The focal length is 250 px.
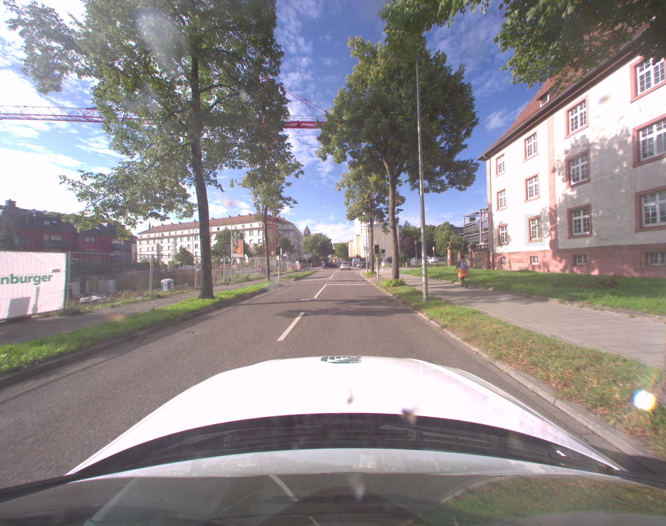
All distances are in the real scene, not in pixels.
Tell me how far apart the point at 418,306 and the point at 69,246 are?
70.9 m

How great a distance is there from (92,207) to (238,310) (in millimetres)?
5267

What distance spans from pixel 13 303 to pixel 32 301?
0.41m

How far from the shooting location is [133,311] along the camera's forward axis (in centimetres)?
846

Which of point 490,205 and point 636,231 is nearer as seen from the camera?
point 636,231

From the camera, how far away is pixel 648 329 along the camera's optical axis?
179 inches

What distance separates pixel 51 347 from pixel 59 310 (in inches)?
180

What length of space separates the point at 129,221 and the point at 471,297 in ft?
39.8

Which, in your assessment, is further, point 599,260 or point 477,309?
point 599,260

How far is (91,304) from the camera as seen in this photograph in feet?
27.5

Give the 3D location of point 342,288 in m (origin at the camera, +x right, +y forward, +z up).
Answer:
(0.30, 16.07, -1.68)

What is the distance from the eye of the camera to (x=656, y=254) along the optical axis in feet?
40.0

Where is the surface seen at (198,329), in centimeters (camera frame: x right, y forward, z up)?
(-355, 638, -171)

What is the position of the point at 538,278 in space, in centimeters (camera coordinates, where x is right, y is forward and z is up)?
(969, 1202, -82)

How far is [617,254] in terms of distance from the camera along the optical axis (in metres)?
13.8

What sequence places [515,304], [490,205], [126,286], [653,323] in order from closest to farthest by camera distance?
1. [653,323]
2. [515,304]
3. [490,205]
4. [126,286]

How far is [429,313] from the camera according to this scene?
6.99 m

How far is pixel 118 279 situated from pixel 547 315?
60784mm

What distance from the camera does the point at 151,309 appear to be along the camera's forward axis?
29.6 ft

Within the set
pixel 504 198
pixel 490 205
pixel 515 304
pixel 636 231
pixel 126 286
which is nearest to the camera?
pixel 515 304

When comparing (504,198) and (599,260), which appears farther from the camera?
(504,198)

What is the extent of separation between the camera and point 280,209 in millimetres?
17482

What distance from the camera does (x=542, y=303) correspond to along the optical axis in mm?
7551
